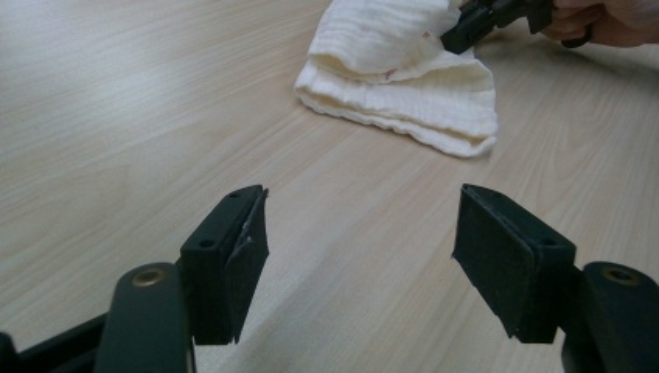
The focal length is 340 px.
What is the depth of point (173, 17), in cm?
26.6
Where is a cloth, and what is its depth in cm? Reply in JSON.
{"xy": [383, 80], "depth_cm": 24.6}
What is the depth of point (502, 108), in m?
0.26
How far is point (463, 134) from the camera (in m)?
0.23
